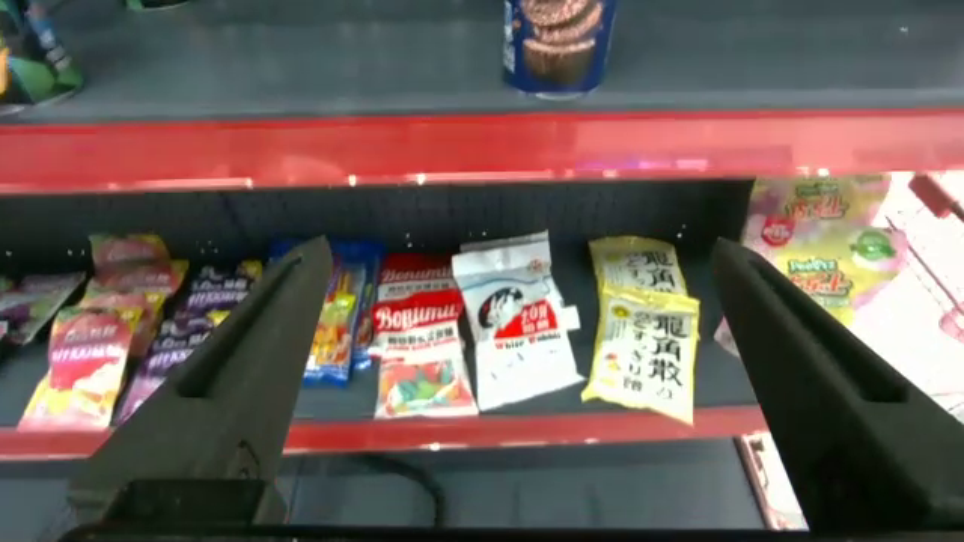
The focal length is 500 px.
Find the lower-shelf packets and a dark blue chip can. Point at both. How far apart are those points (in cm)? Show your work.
Lower-shelf packets: at (512, 324), depth ≈ 64.4 cm
Dark blue chip can: at (558, 38), depth ≈ 28.0 cm
Difference in the image plane ≈ 19.8 cm
Depth difference = 64.4 − 28.0 = 36.4 cm
Straight-line distance = √(difference in the image plane² + depth difference²) = √(19.8² + 36.4²) = 41.4 cm
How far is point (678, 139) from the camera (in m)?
0.31
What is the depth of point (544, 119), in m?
0.30
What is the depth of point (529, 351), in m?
0.63
